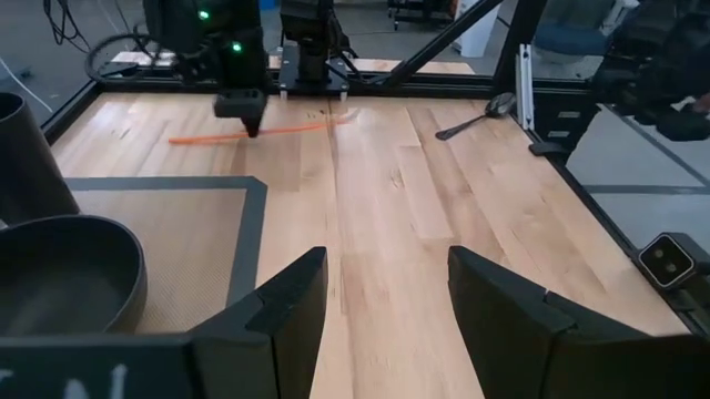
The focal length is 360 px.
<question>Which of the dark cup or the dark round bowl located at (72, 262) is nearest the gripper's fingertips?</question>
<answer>dark round bowl</answer>
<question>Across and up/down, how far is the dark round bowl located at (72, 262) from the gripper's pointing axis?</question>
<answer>10.2 inches left, 3.9 inches down</answer>
